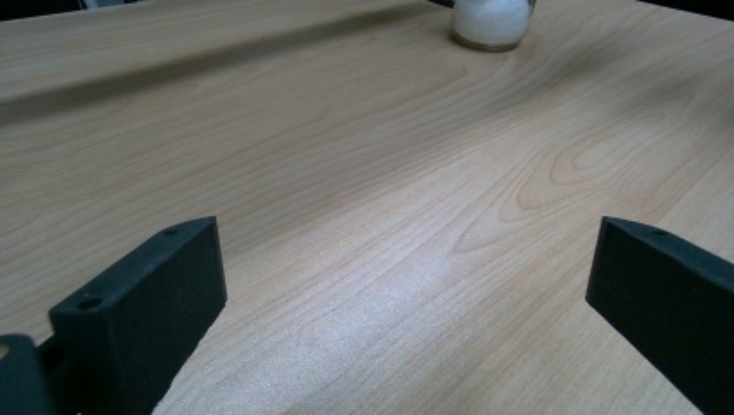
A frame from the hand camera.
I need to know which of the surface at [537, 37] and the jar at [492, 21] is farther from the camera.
The surface at [537, 37] is the more distant one.
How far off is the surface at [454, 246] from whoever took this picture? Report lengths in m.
It's about 0.189 meters away.
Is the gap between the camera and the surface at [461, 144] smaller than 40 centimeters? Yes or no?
yes
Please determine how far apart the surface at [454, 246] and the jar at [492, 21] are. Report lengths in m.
About 0.337 meters, straight-line.
